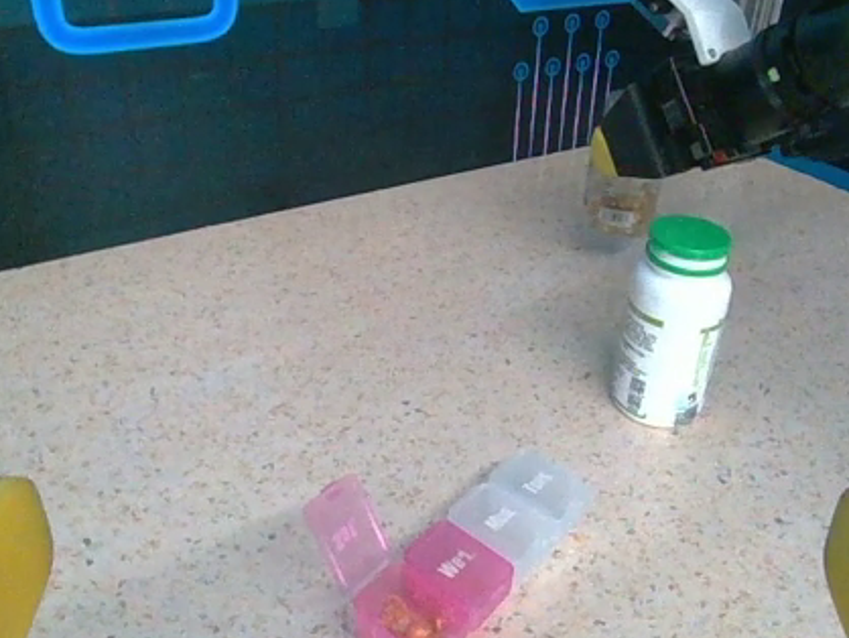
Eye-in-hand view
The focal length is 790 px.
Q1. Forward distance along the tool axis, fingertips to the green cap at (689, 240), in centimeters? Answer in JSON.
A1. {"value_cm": 27.7}

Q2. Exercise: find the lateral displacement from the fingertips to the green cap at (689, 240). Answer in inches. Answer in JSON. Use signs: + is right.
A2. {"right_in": 4.9}

